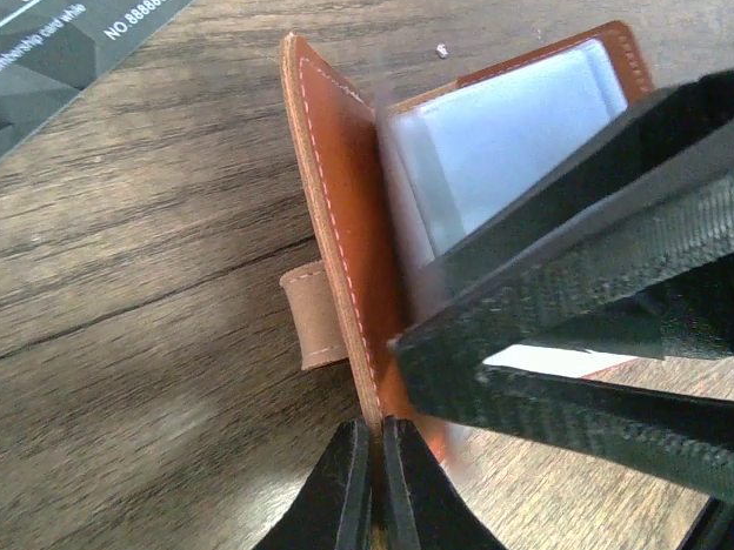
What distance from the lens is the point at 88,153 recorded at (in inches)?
4.27

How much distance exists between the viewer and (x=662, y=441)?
0.070m

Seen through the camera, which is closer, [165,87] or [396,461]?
[396,461]

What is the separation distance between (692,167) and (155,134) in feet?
0.373

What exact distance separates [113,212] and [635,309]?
12.8 cm

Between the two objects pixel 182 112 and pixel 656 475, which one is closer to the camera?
pixel 656 475

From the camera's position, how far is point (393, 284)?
0.111m

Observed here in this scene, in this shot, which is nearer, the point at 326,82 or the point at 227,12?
the point at 326,82

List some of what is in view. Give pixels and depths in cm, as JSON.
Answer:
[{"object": "dark card", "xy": [64, 41], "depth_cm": 11.0}]

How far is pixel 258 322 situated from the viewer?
0.121 metres

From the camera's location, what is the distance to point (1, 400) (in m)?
0.093

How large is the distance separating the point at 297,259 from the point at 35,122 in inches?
2.66

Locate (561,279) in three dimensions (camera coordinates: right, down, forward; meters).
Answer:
(0.029, 0.001, 0.068)

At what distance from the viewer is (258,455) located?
0.377 ft

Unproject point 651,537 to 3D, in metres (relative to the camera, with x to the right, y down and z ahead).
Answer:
(0.116, 0.107, 0.183)

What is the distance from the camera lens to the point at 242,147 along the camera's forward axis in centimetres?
12.7

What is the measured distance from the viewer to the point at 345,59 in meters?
0.149

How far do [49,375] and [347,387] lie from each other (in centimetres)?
7.0
